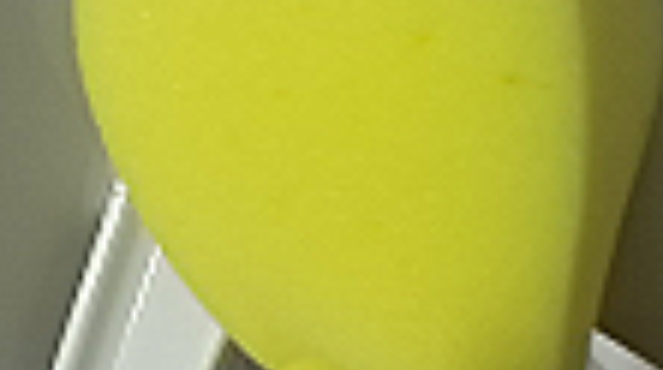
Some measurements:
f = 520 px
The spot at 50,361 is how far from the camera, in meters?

Estimated at 0.270 meters.

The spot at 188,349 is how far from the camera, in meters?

Estimated at 0.233 meters.

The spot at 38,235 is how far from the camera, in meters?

Estimated at 0.254 meters.

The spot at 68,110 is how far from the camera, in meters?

Estimated at 0.246 meters.

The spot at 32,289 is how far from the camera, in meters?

Estimated at 0.259 meters.

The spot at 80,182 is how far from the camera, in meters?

Estimated at 0.256 meters.

